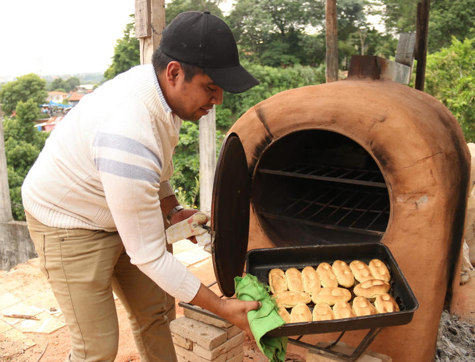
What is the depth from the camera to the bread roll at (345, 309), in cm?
173.0
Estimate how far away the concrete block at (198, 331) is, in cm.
225.6
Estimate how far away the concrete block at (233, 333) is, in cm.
230.9
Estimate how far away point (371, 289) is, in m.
1.848
